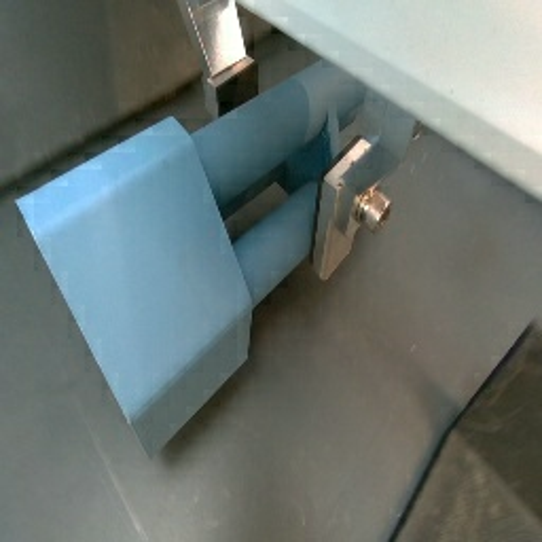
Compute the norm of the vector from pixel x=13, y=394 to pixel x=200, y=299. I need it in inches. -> 3.5 inches
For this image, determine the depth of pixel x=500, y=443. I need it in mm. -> 117 millimeters
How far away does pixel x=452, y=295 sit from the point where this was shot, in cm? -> 16.1 centimeters
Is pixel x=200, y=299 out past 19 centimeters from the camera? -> no
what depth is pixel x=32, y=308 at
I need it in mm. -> 147 millimeters
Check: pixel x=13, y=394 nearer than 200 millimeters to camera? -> yes
